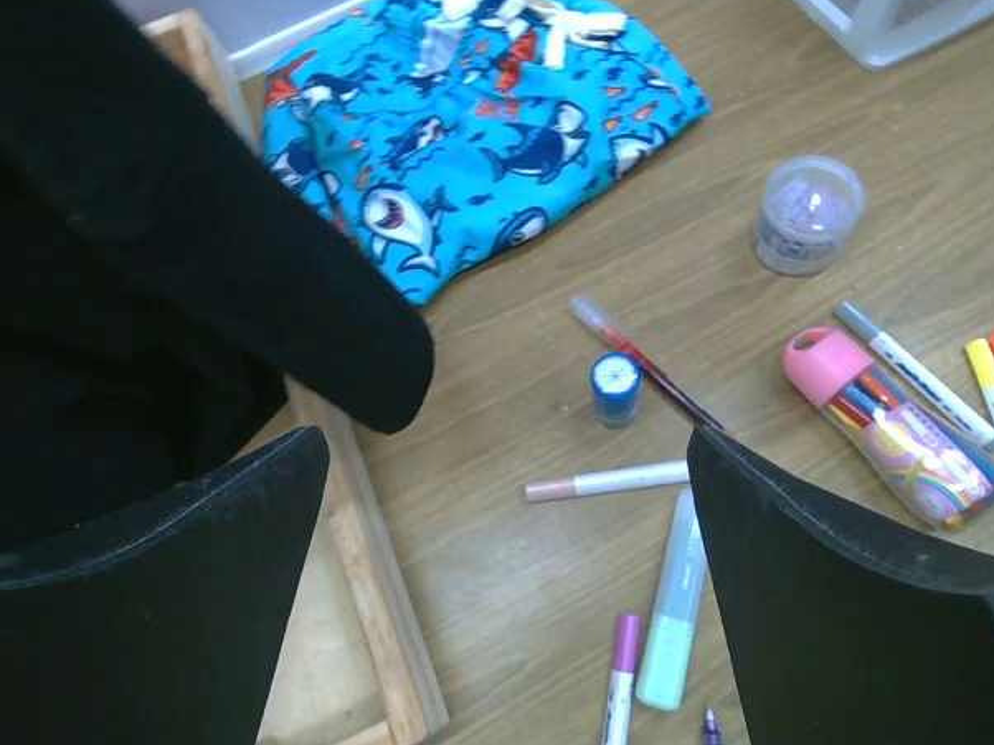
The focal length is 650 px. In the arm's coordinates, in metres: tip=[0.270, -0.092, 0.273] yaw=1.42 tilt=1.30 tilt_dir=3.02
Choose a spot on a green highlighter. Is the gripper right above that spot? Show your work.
Green highlighter: pixel (669, 645)
Spot straight below the gripper: (568, 569)
Offset right in the picture ≈ 0.055 m
Offset up in the picture ≈ -0.041 m
Picture right, in the arm's axes = (cos(yaw), sin(yaw)) = (cos(1.42), sin(1.42)) = (0.150, 0.989)
Picture up, in the arm's axes = (-sin(yaw), cos(yaw)) = (-0.989, 0.150)
Move = offset right * picture right + offset up * picture up = 0.055 * (0.150, 0.989) + (-0.041) * (-0.989, 0.150) = (0.049, 0.048) m
New position = tip + move = (0.270, -0.092) + (0.049, 0.048) = (0.319, -0.044) m
Length of the move = sqrt(0.049^2 + 0.048^2) = 0.069 m
Lined up (within 0.02 m)? 0.069 >= 0.02, so no
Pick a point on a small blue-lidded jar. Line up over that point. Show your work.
Small blue-lidded jar: pixel (615, 372)
Spot straight below the gripper: (568, 569)
Offset right in the picture ≈ 0.032 m
Offset up in the picture ≈ 0.099 m
Picture right, in the arm's axes = (cos(yaw), sin(yaw)) = (cos(1.42), sin(1.42)) = (0.150, 0.989)
Picture up, in the arm's axes = (-sin(yaw), cos(yaw)) = (-0.989, 0.150)
Move = offset right * picture right + offset up * picture up = 0.032 * (0.150, 0.989) + 0.099 * (-0.989, 0.150) = (-0.093, 0.046) m
New position = tip + move = (0.270, -0.092) + (-0.093, 0.046) = (0.177, -0.046) m
Length of the move = sqrt((-0.093)^2 + 0.046^2) = 0.104 m
Already lined up (within 0.02 m)? 0.104 >= 0.02, so no
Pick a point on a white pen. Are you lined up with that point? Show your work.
White pen: pixel (657, 474)
Spot straight below the gripper: (568, 569)
Offset right in the picture ≈ 0.056 m
Offset up in the picture ≈ 0.053 m
Picture right, in the arm's axes = (cos(yaw), sin(yaw)) = (cos(1.42), sin(1.42)) = (0.150, 0.989)
Picture up, in the arm's axes = (-sin(yaw), cos(yaw)) = (-0.989, 0.150)
Move = offset right * picture right + offset up * picture up = 0.056 * (0.150, 0.989) + 0.053 * (-0.989, 0.150) = (-0.044, 0.063) m
New position = tip + move = (0.270, -0.092) + (-0.044, 0.063) = (0.226, -0.029) m
Length of the move = sqrt((-0.044)^2 + 0.063^2) = 0.077 m
Lined up (within 0.02 m)? 0.077 >= 0.02, so no
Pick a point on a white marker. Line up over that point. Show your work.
White marker: pixel (948, 402)
Spot straight below the gripper: (568, 569)
Offset right in the picture ≈ 0.232 m
Offset up in the picture ≈ 0.092 m
Picture right, in the arm's axes = (cos(yaw), sin(yaw)) = (cos(1.42), sin(1.42)) = (0.150, 0.989)
Picture up, in the arm's axes = (-sin(yaw), cos(yaw)) = (-0.989, 0.150)
Move = offset right * picture right + offset up * picture up = 0.232 * (0.150, 0.989) + 0.092 * (-0.989, 0.150) = (-0.056, 0.243) m
New position = tip + move = (0.270, -0.092) + (-0.056, 0.243) = (0.214, 0.151) m
Length of the move = sqrt((-0.056)^2 + 0.243^2) = 0.249 m
Already lined up (within 0.02 m)? 0.249 >= 0.02, so no
